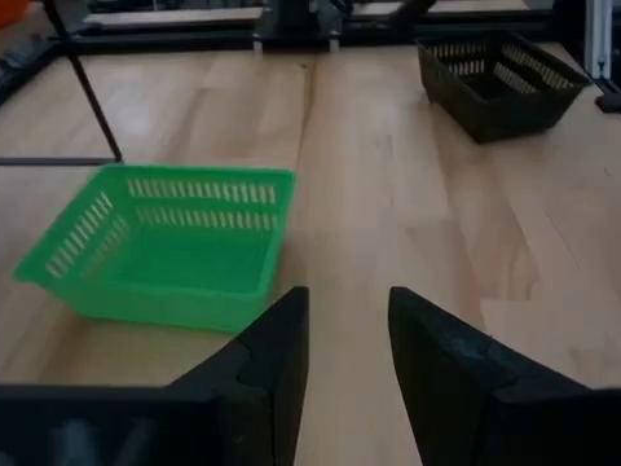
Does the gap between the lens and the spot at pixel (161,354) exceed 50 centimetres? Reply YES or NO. NO
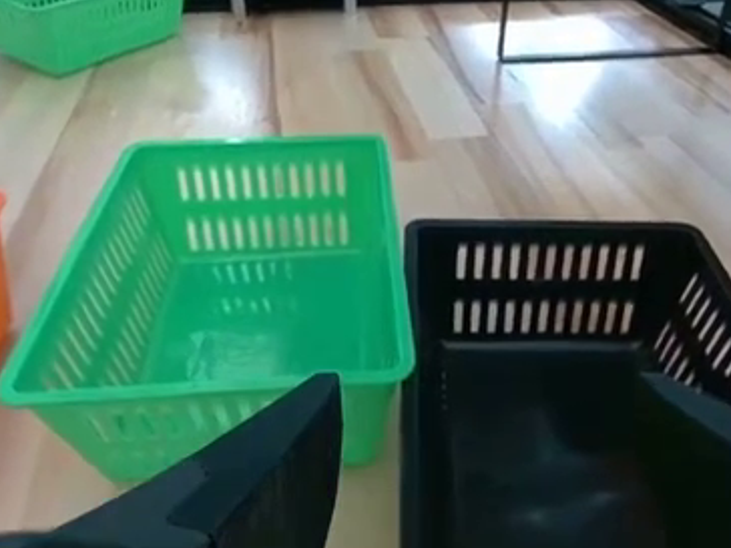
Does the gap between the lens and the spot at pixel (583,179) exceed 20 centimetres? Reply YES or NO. YES
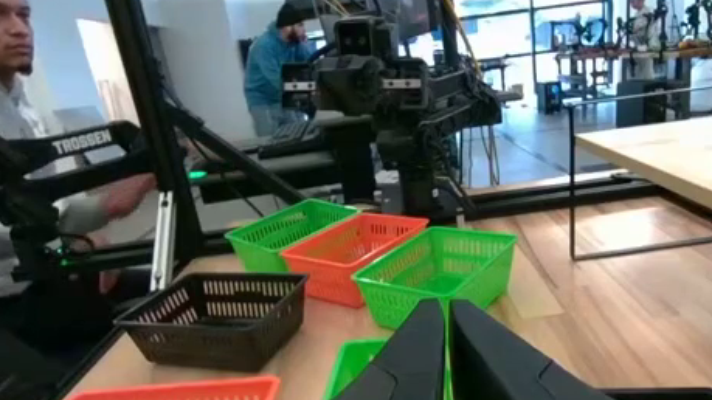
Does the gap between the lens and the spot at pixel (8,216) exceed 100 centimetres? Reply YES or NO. NO
